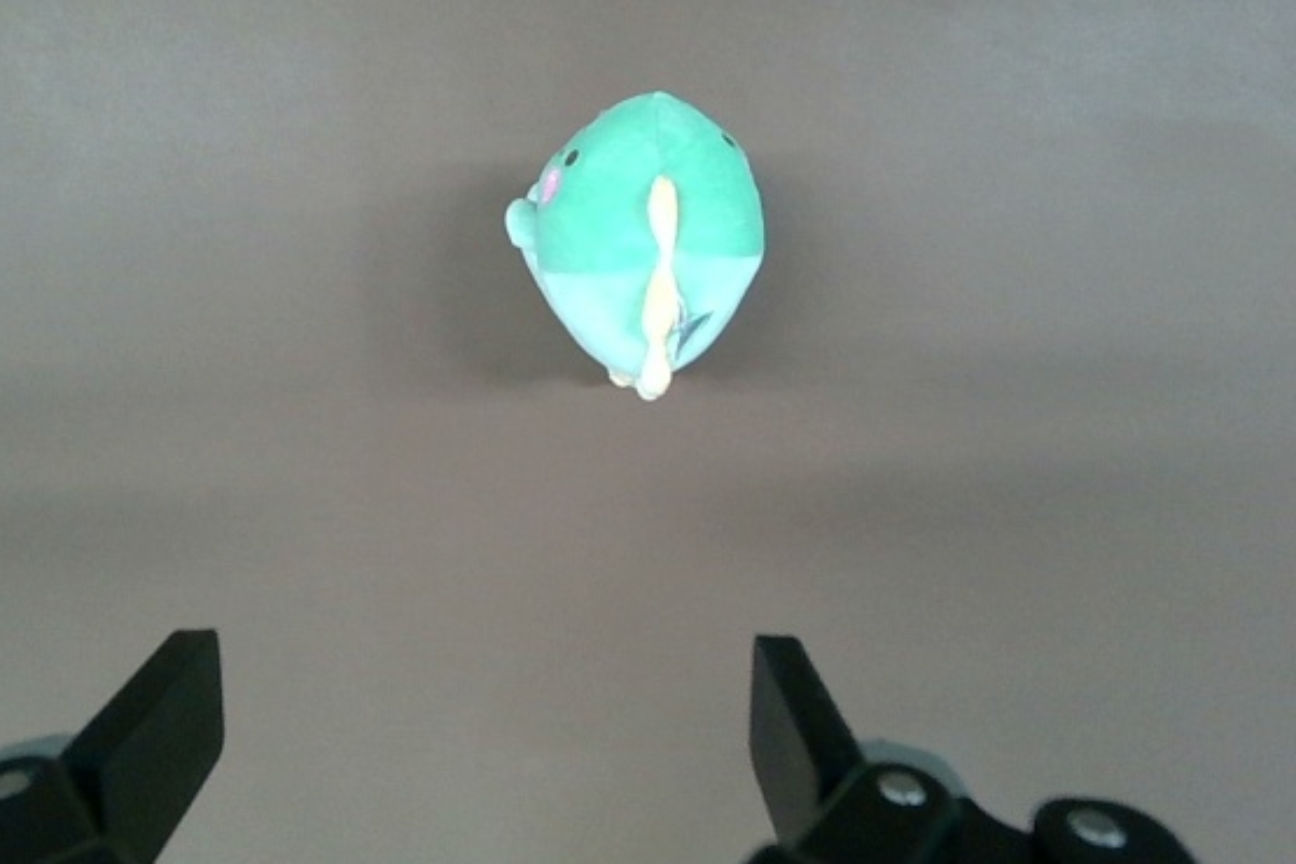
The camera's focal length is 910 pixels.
- the green dinosaur plush width across (cm): 10.9
- the green dinosaur plush distance to camera (cm): 37.5
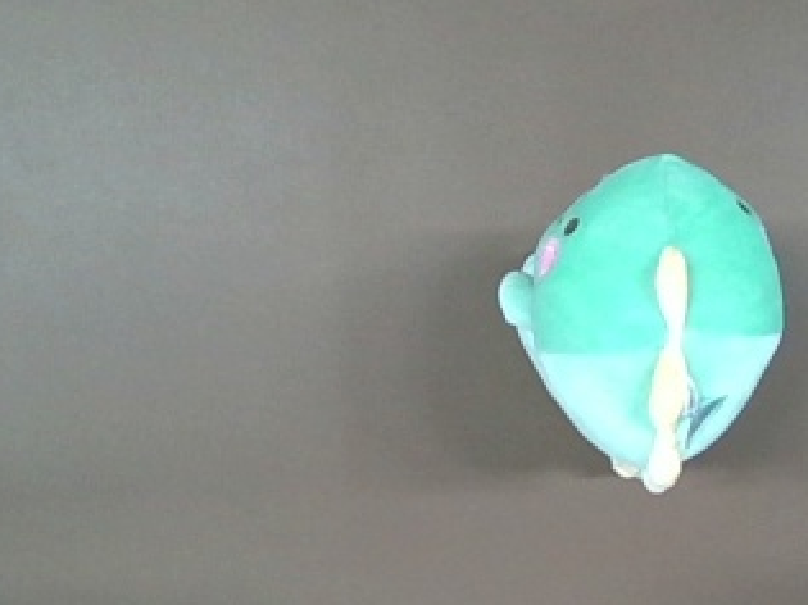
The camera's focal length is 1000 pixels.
- the green dinosaur plush distance to camera (cm): 37.5
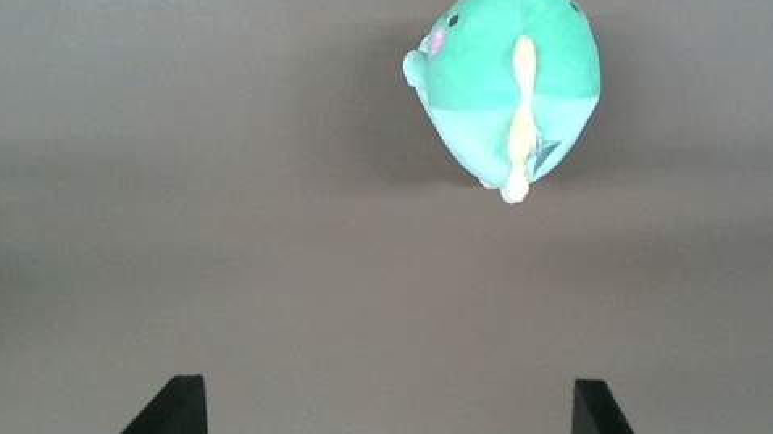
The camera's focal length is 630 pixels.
- the green dinosaur plush distance to camera (cm): 33.6
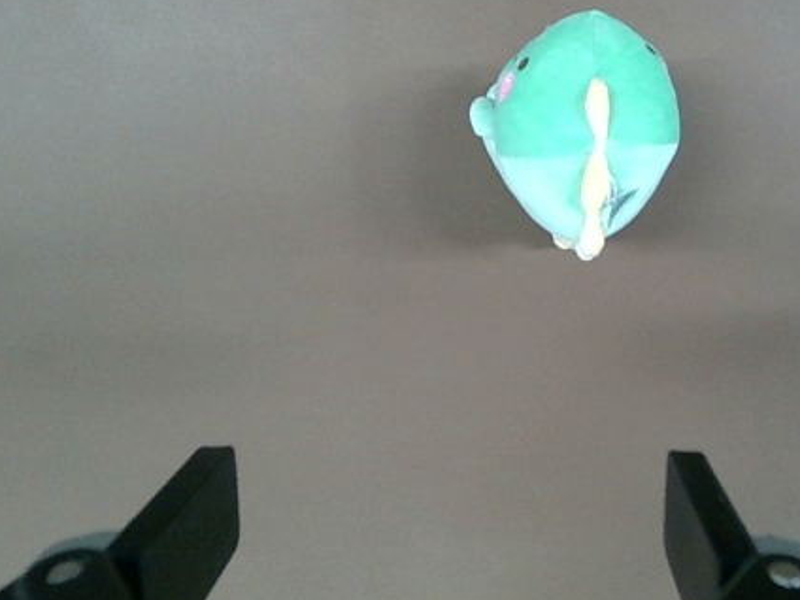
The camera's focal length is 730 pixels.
- the green dinosaur plush distance to camera (cm): 37.2
